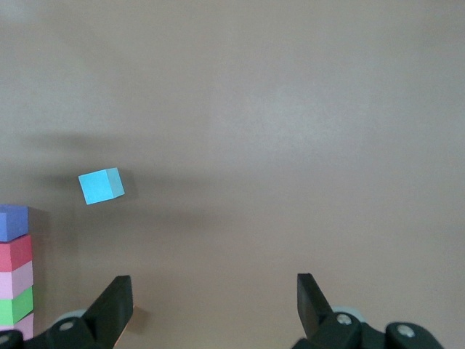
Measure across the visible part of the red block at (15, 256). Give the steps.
Real size ≈ 6.4 cm
Edge pixels: (15, 238), (15, 268)
Size in the image = 268 - 238 = 30 px
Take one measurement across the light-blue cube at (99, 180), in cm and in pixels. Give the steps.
Real size ≈ 6.2 cm
Edge pixels: (97, 170), (105, 200)
Size in the image = √((105 - 97)² + (200 - 170)²) = 31 px
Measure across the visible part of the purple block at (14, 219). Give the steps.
Real size ≈ 7.3 cm
Edge pixels: (14, 205), (14, 238)
Size in the image = 238 - 205 = 33 px
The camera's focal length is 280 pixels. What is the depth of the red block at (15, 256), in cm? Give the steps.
Depth = focal length × real size / size in the image = 280 × 6.4 / 30 = 59.7 cm
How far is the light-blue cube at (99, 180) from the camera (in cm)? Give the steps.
Depth = focal length × real size / size in the image = 280 × 6.2 / 31 = 56.0 cm
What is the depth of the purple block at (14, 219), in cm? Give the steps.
Depth = focal length × real size / size in the image = 280 × 7.3 / 33 = 61.9 cm
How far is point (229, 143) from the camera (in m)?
0.612
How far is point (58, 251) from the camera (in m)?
0.652
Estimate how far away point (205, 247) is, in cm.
64.1
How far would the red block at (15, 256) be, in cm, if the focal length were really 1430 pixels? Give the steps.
Depth = focal length × real size / size in the image = 1430 × 6.4 / 30 = 305.1 cm
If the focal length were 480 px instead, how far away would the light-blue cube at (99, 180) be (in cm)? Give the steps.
Depth = focal length × real size / size in the image = 480 × 6.2 / 31 = 96.0 cm
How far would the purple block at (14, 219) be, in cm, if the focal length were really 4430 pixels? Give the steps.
Depth = focal length × real size / size in the image = 4430 × 7.3 / 33 = 980.0 cm
